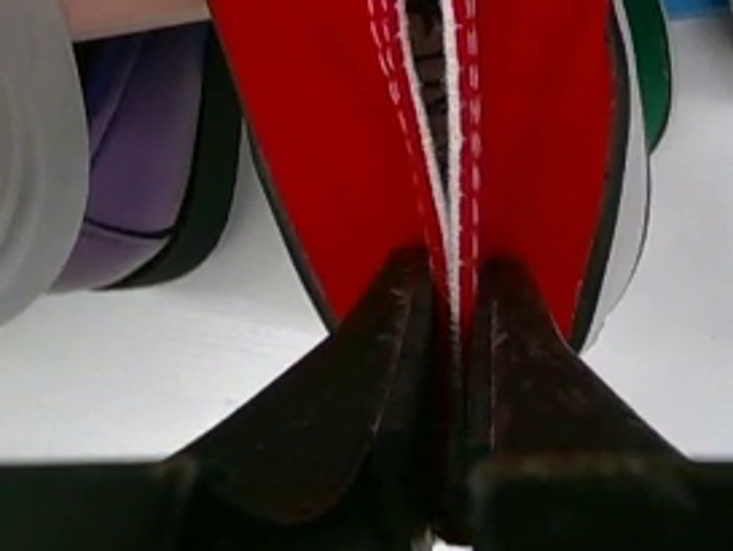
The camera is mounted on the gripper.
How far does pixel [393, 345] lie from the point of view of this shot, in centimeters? 10.6 cm
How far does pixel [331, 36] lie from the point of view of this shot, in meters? 0.144 m
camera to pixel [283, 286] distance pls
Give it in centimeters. 37.0 cm
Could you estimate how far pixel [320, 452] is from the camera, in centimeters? 8.1 cm
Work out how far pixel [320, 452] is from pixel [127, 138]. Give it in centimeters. 22.1 cm
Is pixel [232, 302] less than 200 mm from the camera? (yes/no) no
